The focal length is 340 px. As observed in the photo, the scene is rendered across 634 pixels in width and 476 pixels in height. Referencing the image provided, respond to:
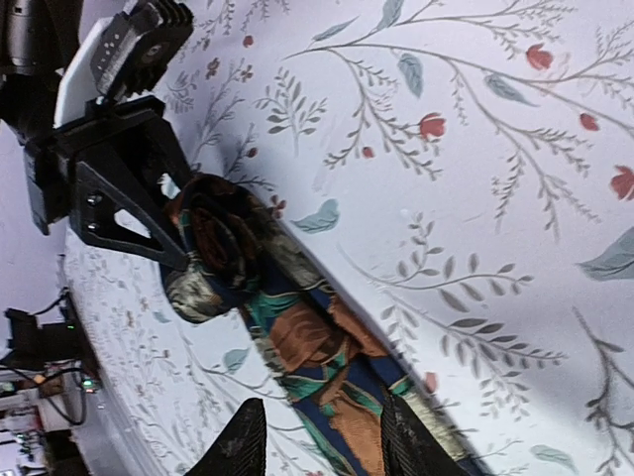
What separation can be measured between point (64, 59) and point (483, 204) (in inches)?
9.83

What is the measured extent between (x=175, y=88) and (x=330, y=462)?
293 mm

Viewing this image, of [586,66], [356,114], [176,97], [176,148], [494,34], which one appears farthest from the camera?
[176,97]

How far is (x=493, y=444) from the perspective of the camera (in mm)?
104

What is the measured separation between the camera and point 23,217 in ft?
1.580

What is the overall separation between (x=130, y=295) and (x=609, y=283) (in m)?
0.359

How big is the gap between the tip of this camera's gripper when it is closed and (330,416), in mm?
56

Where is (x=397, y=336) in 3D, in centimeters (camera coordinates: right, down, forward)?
(3.2, 4.1, 13.2)

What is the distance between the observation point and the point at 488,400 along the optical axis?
108 millimetres

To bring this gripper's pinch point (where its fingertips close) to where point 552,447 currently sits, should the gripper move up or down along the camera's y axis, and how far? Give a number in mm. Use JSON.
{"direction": "down", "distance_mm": 28}

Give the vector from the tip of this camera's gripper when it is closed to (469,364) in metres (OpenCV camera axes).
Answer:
(0.056, -0.003, 0.020)

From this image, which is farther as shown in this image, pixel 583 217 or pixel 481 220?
pixel 481 220

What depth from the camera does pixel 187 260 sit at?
156mm

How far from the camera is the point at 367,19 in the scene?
0.467 ft

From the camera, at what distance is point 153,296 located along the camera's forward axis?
0.867ft

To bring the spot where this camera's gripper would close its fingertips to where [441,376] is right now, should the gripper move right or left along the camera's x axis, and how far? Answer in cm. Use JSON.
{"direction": "right", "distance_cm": 4.7}

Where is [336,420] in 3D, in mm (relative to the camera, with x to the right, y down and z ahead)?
(8, 84, 138)

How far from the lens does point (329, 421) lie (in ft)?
0.460

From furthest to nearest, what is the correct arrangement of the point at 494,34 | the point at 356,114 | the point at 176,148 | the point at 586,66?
the point at 176,148, the point at 356,114, the point at 494,34, the point at 586,66

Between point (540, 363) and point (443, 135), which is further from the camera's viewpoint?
point (443, 135)

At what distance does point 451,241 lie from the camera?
0.121 metres

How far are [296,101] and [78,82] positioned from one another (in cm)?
11.7

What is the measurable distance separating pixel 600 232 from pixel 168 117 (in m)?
0.296

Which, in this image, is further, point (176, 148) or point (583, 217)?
point (176, 148)

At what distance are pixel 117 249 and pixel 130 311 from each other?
16.0 centimetres

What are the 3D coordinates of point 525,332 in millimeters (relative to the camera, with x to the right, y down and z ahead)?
(74, 34, 102)

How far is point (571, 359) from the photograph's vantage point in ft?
0.296
